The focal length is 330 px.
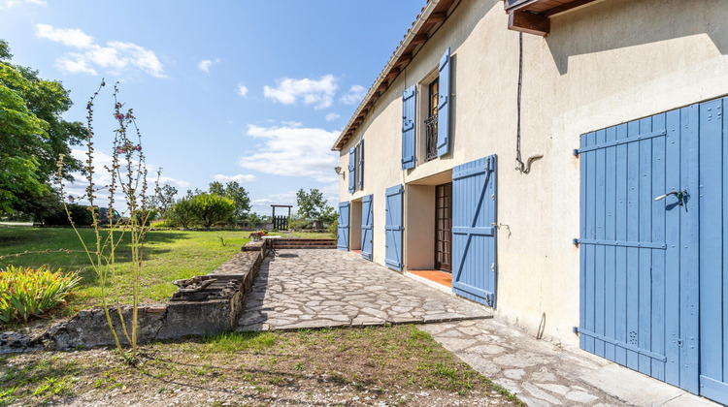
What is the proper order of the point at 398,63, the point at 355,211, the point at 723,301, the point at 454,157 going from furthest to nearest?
the point at 355,211
the point at 398,63
the point at 454,157
the point at 723,301

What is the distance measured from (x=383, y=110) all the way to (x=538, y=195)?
5.84 metres

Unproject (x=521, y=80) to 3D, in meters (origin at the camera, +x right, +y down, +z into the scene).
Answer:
(1.80, -1.40, 3.78)

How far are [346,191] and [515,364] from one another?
10460 mm

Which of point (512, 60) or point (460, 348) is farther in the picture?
point (512, 60)

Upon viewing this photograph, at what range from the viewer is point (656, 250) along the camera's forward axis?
2459 millimetres

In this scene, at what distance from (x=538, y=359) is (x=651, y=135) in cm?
203

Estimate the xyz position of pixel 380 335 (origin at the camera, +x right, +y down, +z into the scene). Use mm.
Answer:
(174, 1356, 3393)

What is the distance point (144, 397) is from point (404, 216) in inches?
217

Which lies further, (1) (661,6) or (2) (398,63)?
(2) (398,63)

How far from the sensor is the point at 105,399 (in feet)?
7.01

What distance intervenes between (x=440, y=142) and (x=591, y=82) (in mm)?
2718

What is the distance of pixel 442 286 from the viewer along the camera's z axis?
553 cm

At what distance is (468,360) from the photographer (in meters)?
2.84

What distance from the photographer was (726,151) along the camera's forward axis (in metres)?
2.07

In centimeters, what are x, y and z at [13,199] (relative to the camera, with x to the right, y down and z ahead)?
(-1105, -14, 1044)

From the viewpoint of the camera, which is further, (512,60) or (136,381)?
(512,60)

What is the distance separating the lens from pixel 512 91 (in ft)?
12.9

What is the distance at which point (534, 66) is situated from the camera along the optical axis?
11.9 feet

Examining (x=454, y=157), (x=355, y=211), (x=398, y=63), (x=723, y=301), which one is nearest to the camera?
(x=723, y=301)

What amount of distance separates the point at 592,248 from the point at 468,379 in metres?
1.62

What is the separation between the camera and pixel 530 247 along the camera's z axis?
11.9ft

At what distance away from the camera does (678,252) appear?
2.31m
